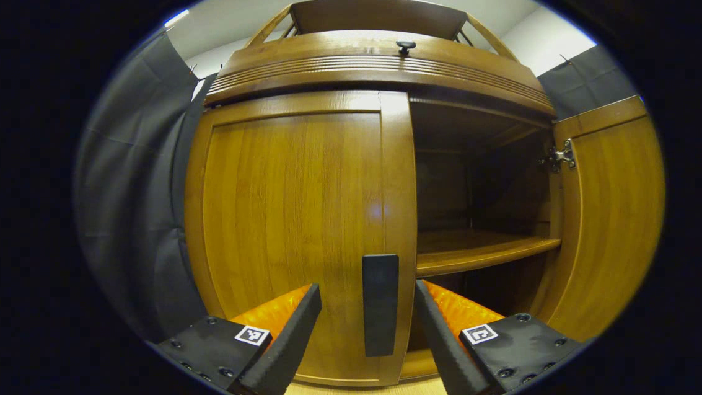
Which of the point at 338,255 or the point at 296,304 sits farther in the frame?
the point at 338,255

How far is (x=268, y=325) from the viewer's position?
0.081 meters

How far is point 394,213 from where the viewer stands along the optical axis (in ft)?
0.668

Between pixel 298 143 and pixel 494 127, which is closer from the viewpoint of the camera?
pixel 298 143

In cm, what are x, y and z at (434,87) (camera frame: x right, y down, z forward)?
(10.1, -15.8, 19.7)

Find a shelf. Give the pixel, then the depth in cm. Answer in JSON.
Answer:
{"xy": [478, 252], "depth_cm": 23.5}

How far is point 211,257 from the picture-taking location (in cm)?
20.2

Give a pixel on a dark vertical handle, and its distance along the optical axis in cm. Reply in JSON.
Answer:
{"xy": [380, 304], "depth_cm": 16.7}

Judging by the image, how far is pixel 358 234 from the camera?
0.204 m

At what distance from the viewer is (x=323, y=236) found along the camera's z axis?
0.205 meters

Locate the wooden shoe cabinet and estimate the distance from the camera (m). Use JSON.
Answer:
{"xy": [373, 62], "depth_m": 0.199}

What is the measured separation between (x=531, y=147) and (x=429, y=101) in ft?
0.854

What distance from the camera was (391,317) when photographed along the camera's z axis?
0.538 ft

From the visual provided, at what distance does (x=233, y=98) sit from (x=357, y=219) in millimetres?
247

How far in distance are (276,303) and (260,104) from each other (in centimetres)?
24.2

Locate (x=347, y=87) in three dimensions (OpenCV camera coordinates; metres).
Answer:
(-0.007, -0.151, 0.205)

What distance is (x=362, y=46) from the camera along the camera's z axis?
0.205 meters

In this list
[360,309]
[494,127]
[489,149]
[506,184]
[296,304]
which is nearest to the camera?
[296,304]

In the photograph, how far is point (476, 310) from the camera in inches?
3.28

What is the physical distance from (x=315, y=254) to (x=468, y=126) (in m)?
0.325
